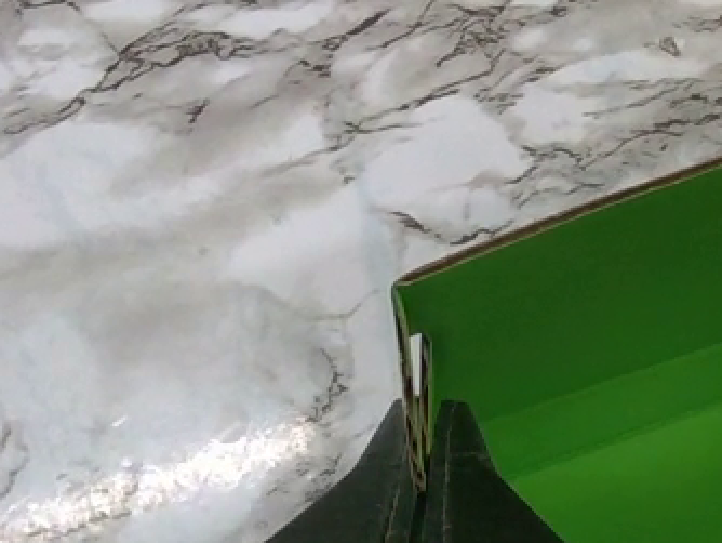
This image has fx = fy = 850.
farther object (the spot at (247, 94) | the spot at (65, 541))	spot at (247, 94)
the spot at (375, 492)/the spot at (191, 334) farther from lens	spot at (191, 334)
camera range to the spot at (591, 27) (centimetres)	23.7
